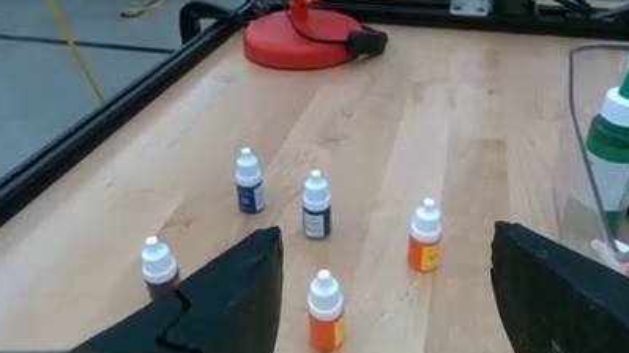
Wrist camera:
Q1. Which of these two is further from the camera: point (618, 290), point (185, 51)?
A1. point (185, 51)

Q2. Estimate the true distance between point (134, 197) and point (27, 292). (Unit: centimetres) A rough figure will do.
A2. 10

Q3. How much distance separates the camera from point (27, 292)? (Unit: centimetres) A rough figure will do.
A3. 31

Q4. How far does the camera sit from point (134, 197)? (Unit: centimetres) A rough figure will do.
A4. 39

